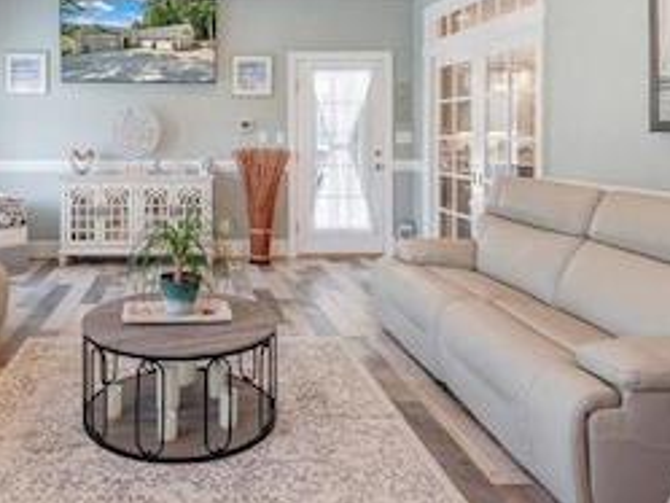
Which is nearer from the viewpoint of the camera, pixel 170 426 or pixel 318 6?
pixel 170 426

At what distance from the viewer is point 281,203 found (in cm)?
647

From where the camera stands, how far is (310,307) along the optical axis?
488 centimetres

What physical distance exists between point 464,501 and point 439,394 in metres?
0.96

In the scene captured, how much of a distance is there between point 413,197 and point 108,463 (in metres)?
4.61

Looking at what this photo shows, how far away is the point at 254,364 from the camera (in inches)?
137

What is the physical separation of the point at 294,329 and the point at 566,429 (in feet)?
7.11

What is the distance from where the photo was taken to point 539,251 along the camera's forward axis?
374 cm

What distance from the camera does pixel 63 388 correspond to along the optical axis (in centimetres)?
319

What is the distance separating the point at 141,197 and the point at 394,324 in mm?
2891

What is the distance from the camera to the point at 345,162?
6.52 metres

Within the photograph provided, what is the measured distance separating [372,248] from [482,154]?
1.84 metres

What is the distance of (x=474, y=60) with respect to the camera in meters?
5.31

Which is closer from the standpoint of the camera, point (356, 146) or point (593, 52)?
point (593, 52)

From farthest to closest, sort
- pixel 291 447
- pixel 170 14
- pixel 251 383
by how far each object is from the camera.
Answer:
pixel 170 14 > pixel 251 383 > pixel 291 447

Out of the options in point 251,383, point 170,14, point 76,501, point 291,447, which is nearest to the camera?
point 76,501

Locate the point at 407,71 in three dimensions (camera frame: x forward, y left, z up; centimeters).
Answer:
(645, -68, 184)

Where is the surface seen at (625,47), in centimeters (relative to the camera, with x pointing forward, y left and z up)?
(361, -149, 112)

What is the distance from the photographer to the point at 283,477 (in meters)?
2.63

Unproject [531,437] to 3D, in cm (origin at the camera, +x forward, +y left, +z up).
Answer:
(267, -66, -63)

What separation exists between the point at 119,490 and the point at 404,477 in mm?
1072

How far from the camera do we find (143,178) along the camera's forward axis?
5773mm

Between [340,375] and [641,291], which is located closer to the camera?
[641,291]
